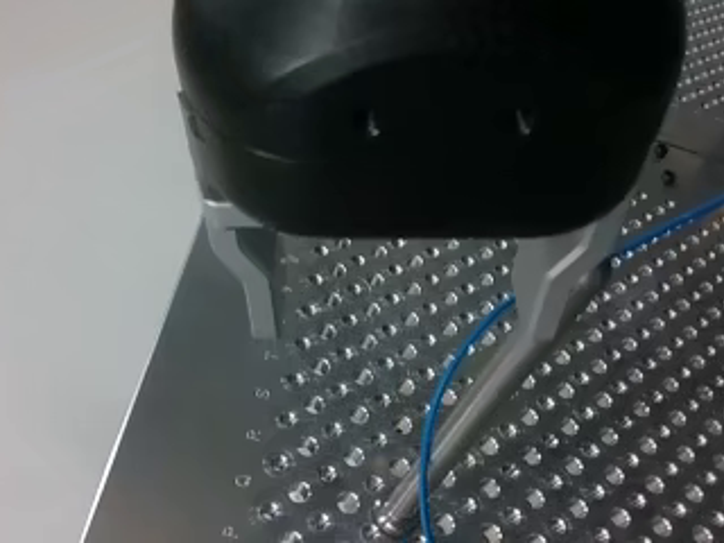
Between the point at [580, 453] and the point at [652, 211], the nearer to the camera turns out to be the point at [580, 453].
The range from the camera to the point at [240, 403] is 28.8 centimetres.
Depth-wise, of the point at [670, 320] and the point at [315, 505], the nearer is the point at [315, 505].
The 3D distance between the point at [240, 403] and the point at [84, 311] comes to 8.3 centimetres.
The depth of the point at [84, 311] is 30.4 centimetres.
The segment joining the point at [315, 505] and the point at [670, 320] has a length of 23.6 centimetres.
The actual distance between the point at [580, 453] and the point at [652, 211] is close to 20.2 centimetres.
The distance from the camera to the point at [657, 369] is 36.3 centimetres.
